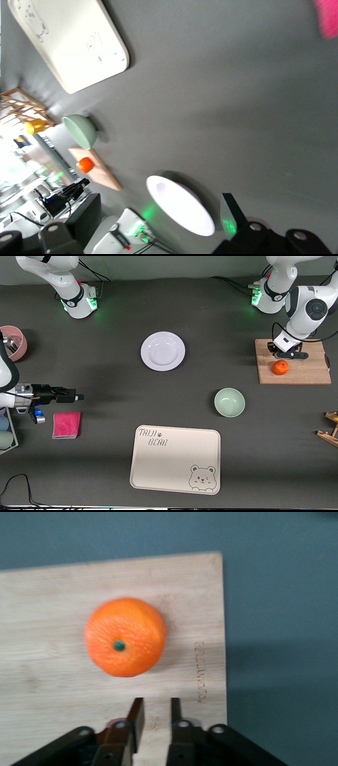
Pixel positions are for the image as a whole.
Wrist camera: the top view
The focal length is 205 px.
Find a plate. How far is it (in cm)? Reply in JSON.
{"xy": [179, 206], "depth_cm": 59.4}
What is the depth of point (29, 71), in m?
0.791
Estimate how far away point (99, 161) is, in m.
0.877
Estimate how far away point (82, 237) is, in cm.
12.1
